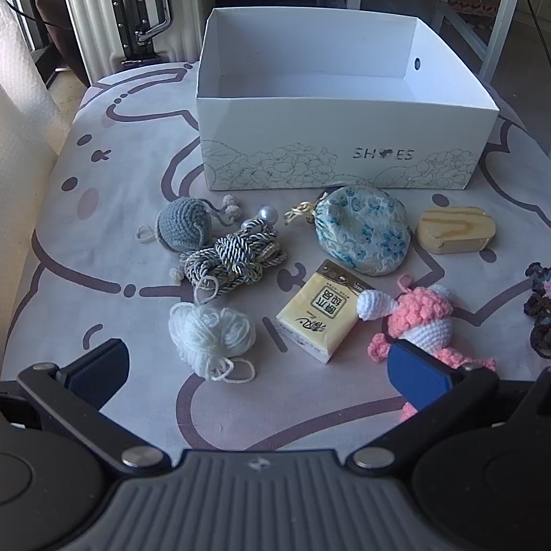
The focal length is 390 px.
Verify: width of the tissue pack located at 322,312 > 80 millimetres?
nope
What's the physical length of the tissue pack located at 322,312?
about 75 millimetres
